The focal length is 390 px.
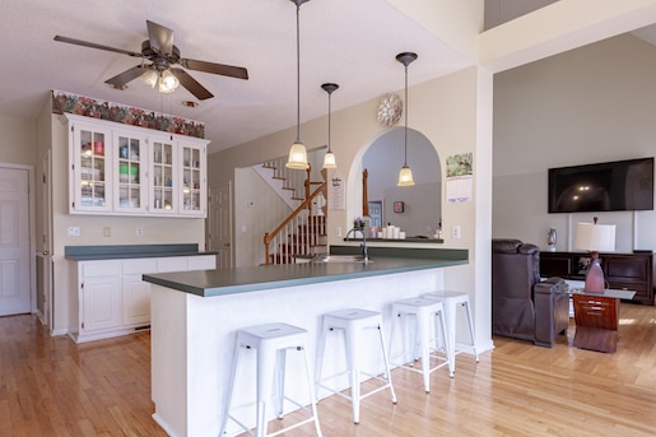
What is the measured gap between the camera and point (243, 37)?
3.18 meters

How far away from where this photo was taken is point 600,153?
21.1ft

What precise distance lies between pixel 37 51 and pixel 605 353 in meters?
5.65

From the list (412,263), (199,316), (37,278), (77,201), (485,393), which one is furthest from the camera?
(37,278)

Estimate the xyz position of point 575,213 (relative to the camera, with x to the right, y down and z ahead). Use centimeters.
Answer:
(425, -8, 661)

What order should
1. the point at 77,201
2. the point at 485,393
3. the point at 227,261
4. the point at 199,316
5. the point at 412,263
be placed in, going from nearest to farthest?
the point at 199,316, the point at 485,393, the point at 412,263, the point at 77,201, the point at 227,261

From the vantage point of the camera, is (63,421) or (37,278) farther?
(37,278)

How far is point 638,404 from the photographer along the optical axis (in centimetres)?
248

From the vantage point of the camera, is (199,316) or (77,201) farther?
(77,201)

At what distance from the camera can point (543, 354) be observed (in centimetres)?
352

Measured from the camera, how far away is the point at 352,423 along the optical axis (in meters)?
2.31

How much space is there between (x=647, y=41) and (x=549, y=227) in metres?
3.13

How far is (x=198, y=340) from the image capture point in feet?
6.87

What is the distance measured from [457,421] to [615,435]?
86cm

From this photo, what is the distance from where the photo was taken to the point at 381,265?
2984 mm

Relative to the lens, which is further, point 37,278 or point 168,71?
point 37,278

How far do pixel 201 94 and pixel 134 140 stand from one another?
1940 millimetres

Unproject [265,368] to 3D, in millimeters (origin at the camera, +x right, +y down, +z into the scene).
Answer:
(-313, 763, 1972)

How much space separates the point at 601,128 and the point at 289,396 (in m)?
6.73

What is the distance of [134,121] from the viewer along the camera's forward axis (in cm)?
493

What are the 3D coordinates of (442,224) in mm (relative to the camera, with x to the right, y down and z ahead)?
(1147, 68, 3886)

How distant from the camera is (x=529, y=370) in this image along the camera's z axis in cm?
314

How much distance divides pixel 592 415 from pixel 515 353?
1255mm
